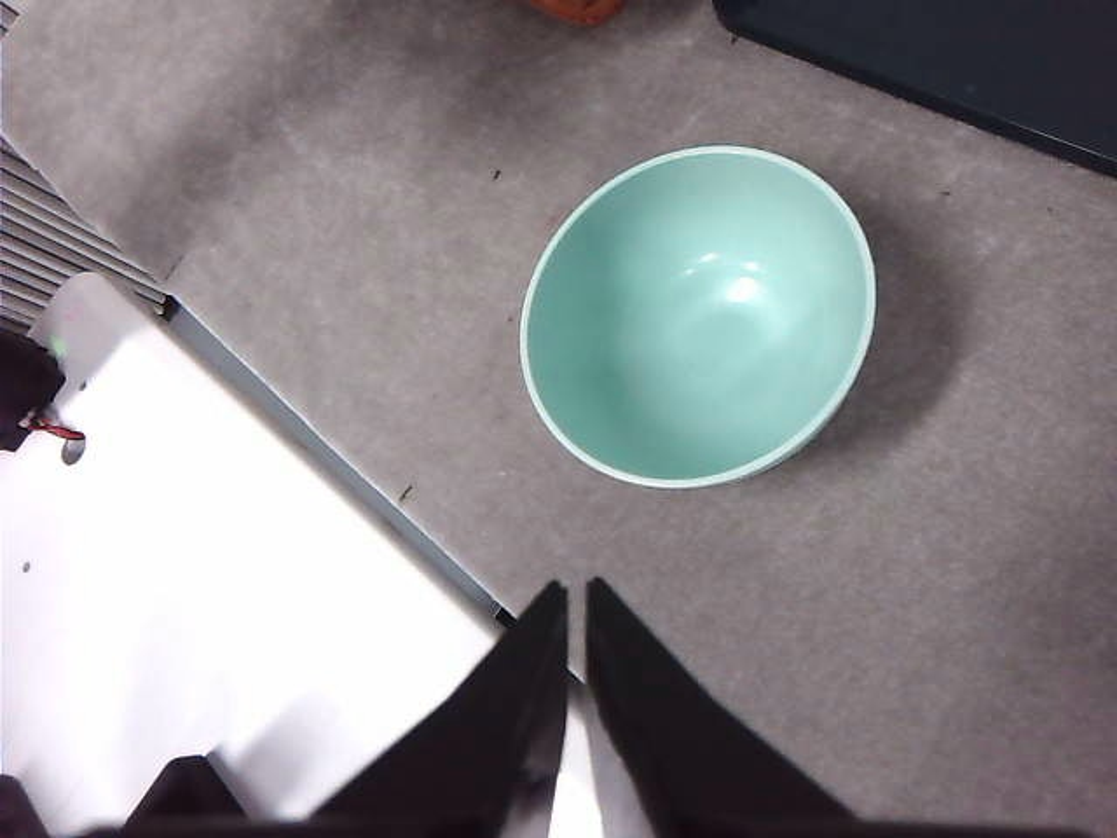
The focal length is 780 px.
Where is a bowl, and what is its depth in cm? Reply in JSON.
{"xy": [698, 315], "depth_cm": 31.1}
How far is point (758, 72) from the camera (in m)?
0.34
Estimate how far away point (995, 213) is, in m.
0.28
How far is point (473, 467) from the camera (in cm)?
33.9
